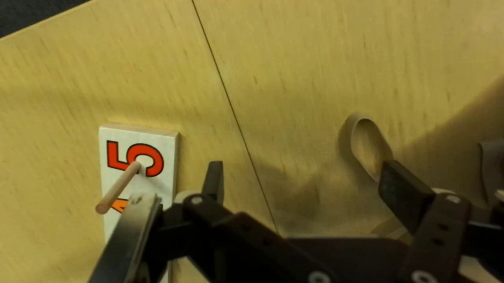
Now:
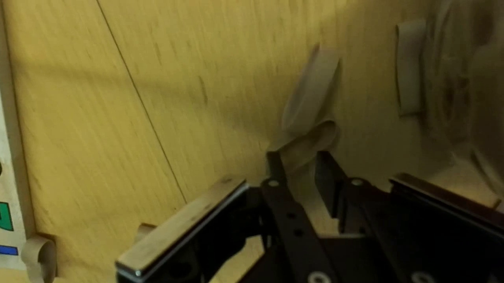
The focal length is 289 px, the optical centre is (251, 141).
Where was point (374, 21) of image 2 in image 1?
[458, 141]
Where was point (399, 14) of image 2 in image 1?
[479, 135]
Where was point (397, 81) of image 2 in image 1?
[480, 182]
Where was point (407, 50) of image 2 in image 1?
[489, 161]
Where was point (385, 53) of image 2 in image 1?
[469, 162]
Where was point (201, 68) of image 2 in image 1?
[316, 181]
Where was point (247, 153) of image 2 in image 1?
hidden
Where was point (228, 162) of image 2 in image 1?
hidden
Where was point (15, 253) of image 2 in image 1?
out of view
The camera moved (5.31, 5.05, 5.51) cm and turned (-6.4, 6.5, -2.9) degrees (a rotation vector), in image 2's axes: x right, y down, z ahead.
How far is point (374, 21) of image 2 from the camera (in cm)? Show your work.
Match in image 1: (458, 141)
Lens distortion: small
With the camera's turn undone = (458, 141) rotated by (6.4, -6.5, 2.9) degrees = (413, 119)
Parallax in y = 119 - 21 = 98 px
Pixels from centre = 119 - 141 = -22 px
Depth = (focal length · move down - pixels from centre · move ahead) / parallax = (289 · 5.05 - (-22) · 5.51) / 98 = (1459.45 - (-121.22)) / 98 = 1580.67 / 98 = 16.1 cm
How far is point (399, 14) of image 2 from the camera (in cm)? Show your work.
Match in image 1: (479, 135)
Lens distortion: small
With the camera's turn undone = (479, 135) rotated by (6.4, -6.5, 2.9) degrees = (432, 114)
Parallax in y = 114 - 14 = 100 px
Pixels from centre = 114 - 141 = -27 px
Depth = (focal length · move down - pixels from centre · move ahead) / parallax = (289 · 5.05 - (-27) · 5.51) / 100 = (1459.45 - (-148.77)) / 100 = 1608.22 / 100 = 16.1 cm
